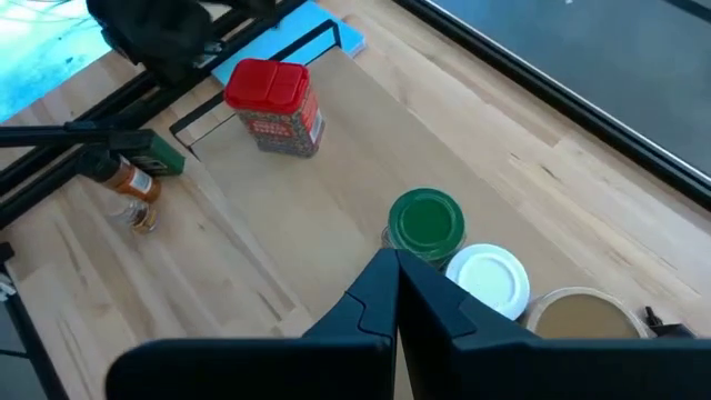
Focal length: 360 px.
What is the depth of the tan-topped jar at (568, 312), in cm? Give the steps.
Real span ≈ 5.0 cm
Edges: (527, 312), (632, 312)
Span in the image = 632 - 527 = 105 px
Depth = focal length · real span / span in the image = 360 · 5.0 / 105 = 17.1 cm
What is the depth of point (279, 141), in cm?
34.1
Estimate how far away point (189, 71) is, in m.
0.589
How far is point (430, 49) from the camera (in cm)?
58.0
